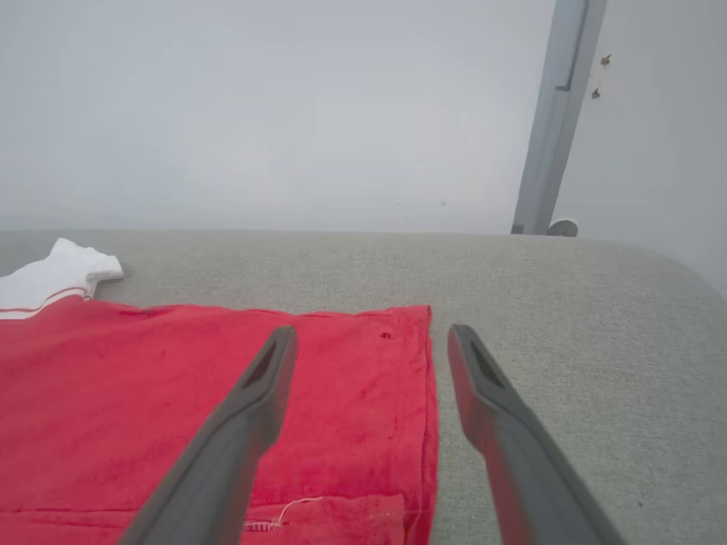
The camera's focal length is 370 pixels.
3D dist the spot at [301, 157] to the spot at [215, 369]: 36.2 cm
grey post (x, y): [553, 129]
pale wall (x, y): [220, 113]
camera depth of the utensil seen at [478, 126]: not visible
the spot at [104, 120] camera distance: 53.1 cm
